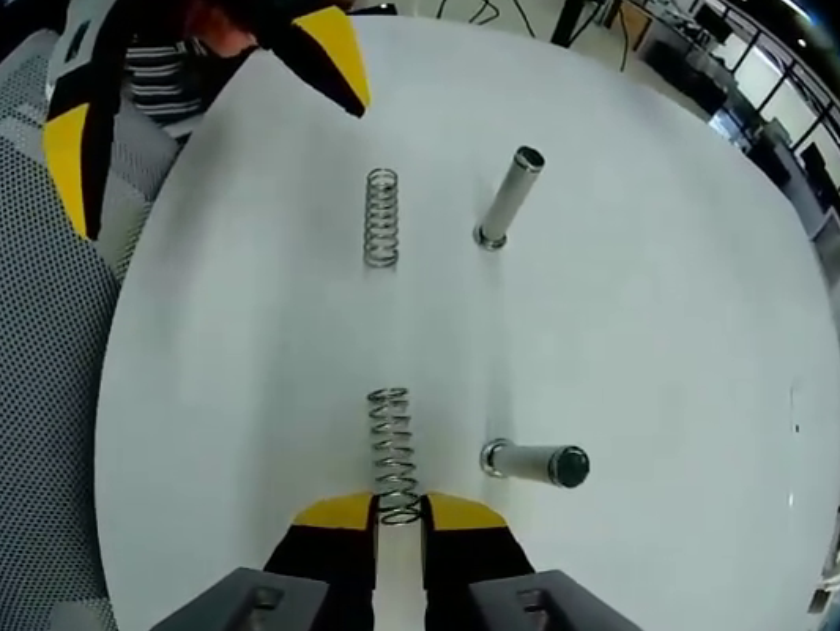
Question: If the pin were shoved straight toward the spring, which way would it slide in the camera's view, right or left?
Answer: left

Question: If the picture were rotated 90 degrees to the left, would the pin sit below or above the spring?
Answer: above

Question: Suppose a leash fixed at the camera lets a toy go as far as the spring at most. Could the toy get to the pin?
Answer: yes

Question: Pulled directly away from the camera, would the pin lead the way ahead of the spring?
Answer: no

